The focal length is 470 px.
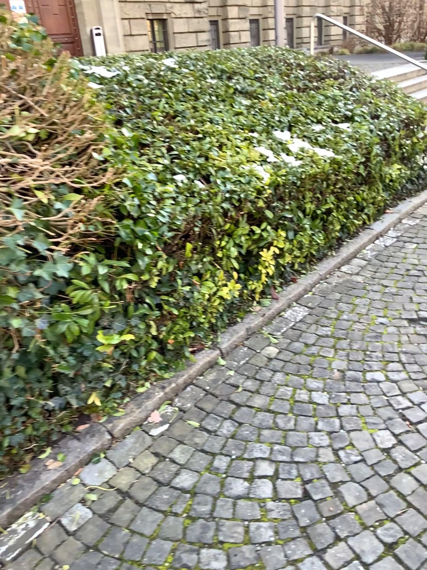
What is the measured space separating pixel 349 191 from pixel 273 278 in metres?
1.26

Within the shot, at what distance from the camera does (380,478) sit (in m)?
1.81

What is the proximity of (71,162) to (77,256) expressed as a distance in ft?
1.38

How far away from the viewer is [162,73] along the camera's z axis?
3.44 metres

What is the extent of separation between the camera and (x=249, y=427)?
213 cm

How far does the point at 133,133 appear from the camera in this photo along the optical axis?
102 inches

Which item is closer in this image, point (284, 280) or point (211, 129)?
point (211, 129)

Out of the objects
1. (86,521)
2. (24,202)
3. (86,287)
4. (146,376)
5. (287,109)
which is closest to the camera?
(86,521)

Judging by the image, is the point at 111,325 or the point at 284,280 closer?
the point at 111,325

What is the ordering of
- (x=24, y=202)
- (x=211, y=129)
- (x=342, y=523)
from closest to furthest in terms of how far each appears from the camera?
(x=342, y=523) → (x=24, y=202) → (x=211, y=129)

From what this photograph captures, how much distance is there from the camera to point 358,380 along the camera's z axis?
7.72 feet

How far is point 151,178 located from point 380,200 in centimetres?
271

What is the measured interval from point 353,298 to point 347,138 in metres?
1.45

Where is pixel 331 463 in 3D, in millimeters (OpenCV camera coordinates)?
(480, 744, 1897)

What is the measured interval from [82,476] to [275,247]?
1.87 metres

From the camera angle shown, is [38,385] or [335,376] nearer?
[38,385]

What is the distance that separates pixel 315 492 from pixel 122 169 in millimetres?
1595

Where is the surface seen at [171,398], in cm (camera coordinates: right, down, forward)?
(-20, 59, 232)

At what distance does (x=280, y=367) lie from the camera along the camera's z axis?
2520 millimetres

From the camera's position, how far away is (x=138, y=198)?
2.29 meters

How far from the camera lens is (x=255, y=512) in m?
1.73

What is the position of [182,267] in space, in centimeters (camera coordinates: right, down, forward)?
(-16, -6, 252)

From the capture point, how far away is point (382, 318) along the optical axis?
2846 millimetres
